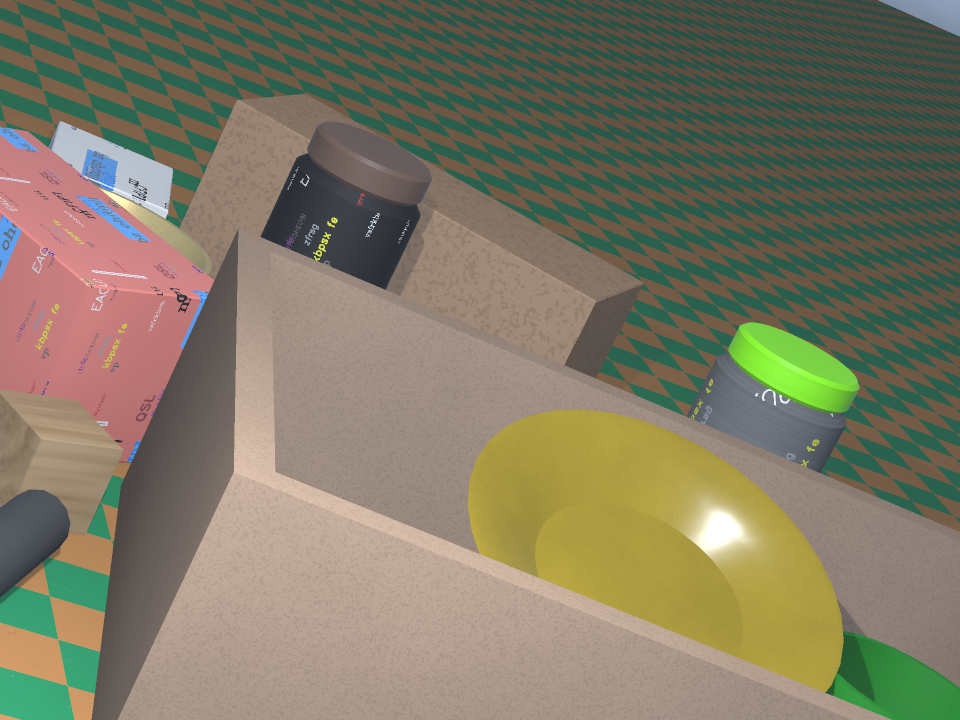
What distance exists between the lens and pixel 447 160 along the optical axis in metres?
1.90

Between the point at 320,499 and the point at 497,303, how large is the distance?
20.25 inches

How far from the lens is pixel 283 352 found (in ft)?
3.45

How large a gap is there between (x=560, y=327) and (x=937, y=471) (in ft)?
1.59

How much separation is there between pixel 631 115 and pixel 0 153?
1.32 metres

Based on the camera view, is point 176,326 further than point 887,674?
Yes

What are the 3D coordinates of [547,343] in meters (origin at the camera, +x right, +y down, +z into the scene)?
(0.034, -0.008, 1.314)

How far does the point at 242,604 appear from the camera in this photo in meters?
0.82

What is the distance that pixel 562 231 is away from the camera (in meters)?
1.86

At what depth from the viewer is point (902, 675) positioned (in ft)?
3.24

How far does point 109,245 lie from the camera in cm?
109.0

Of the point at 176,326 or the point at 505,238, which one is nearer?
the point at 176,326

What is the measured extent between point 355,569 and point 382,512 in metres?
0.26

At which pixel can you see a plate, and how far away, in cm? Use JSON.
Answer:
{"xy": [657, 537], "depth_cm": 96.8}

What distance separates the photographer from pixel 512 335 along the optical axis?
51.94 inches

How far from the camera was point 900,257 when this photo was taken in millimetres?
2364

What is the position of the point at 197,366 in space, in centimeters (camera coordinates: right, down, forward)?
(-10.6, 0.2, 99.3)

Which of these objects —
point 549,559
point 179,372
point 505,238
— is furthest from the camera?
point 505,238
